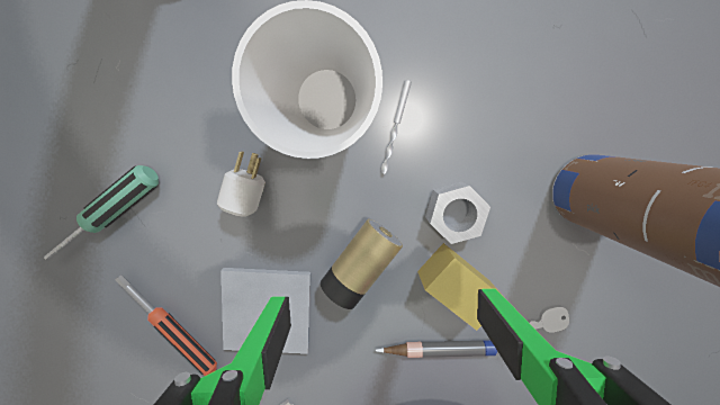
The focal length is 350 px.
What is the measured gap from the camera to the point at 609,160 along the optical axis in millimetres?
226

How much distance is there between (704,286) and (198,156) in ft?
1.367

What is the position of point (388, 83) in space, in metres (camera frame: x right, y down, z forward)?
(0.021, -0.086, 0.250)

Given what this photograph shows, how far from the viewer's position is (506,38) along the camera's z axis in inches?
9.57

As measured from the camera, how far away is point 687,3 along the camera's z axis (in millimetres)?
238

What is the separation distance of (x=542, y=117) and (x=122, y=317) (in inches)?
14.59

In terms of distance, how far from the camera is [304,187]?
0.870 ft

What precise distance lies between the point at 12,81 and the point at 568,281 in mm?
448

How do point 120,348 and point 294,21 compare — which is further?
point 120,348

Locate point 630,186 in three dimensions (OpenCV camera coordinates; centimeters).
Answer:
(15.0, -0.9, 19.1)

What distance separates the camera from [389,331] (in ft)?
0.954

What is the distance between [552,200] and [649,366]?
0.580 feet

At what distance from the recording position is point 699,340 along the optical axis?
0.293 metres

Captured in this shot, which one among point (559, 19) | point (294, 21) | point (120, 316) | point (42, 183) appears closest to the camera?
point (294, 21)

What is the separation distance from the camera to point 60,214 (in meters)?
0.270

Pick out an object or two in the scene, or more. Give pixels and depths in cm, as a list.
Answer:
- charger (242,188): 23.5 cm
- battery (360,264): 24.4 cm
- cup (307,79): 24.5 cm
- tile (252,298): 27.8 cm
- block (455,284): 24.6 cm
- nut (470,221): 25.8 cm

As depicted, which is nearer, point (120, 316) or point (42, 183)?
point (42, 183)

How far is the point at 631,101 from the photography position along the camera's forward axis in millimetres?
252
